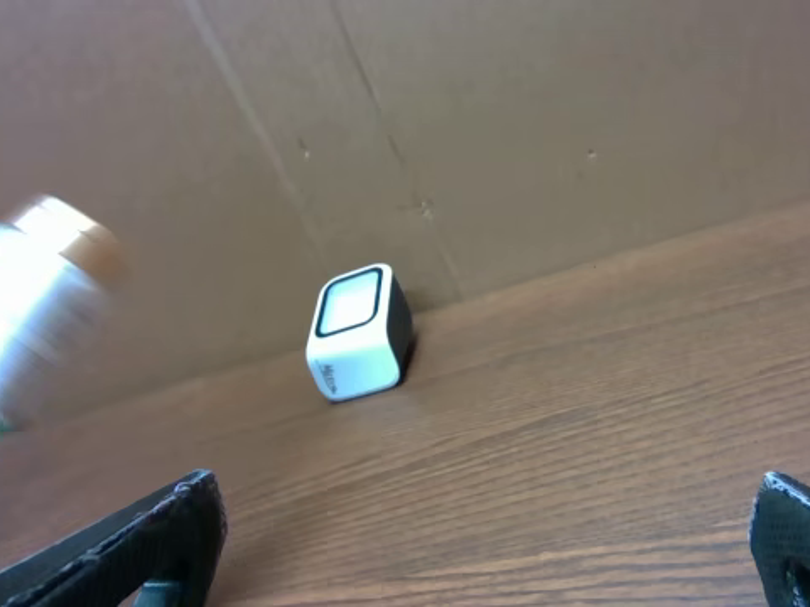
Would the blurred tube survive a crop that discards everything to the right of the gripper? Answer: yes
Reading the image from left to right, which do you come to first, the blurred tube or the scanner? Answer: the blurred tube
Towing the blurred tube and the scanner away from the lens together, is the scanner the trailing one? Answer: no
